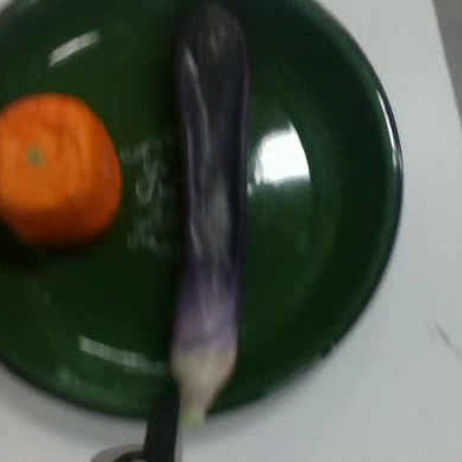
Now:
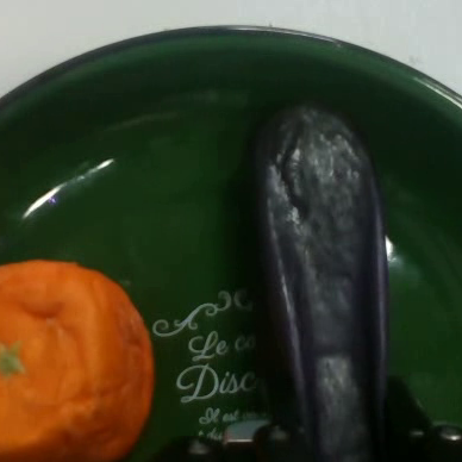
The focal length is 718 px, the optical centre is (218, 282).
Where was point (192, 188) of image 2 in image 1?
[145, 62]
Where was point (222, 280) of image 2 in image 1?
[165, 124]
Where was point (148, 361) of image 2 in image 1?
[117, 169]
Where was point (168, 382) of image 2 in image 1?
[130, 188]
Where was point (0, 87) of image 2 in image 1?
out of view
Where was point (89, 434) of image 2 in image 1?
[84, 202]
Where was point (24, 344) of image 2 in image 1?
[44, 147]
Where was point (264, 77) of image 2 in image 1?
out of view
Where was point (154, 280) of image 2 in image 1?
[120, 123]
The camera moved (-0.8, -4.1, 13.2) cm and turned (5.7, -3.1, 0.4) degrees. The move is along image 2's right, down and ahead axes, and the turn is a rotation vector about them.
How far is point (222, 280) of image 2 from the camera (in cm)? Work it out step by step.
Match in image 1: (165, 124)
Lens distortion: small
Without the rotation = (165, 124) rotated by (-5.7, 3.1, -0.4) degrees = (204, 198)
Parallax in y = 198 − 280 = -82 px
Pixels from centre = 198 − 282 = -84 px
Depth = (focal length × move down − pixels from centre × move ahead) ÷ parallax = (718 × (-4.1) − (-84) × 13.2) ÷ (-82) = (-2943.8 − (-1108.8)) ÷ (-82) = -1835 ÷ (-82) = 22.4 cm
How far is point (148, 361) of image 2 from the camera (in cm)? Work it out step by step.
Match in image 1: (117, 169)
Lens distortion: small
Without the rotation = (117, 169) rotated by (-5.7, 3.1, -0.4) degrees = (157, 242)
Parallax in y = 242 − 361 = -119 px
Pixels from centre = 242 − 282 = -40 px
Depth = (focal length × move down − pixels from centre × move ahead) ÷ parallax = (718 × (-4.1) − (-40) × 13.2) ÷ (-119) = (-2943.8 − (-528)) ÷ (-119) = -2415.8 ÷ (-119) = 20.3 cm
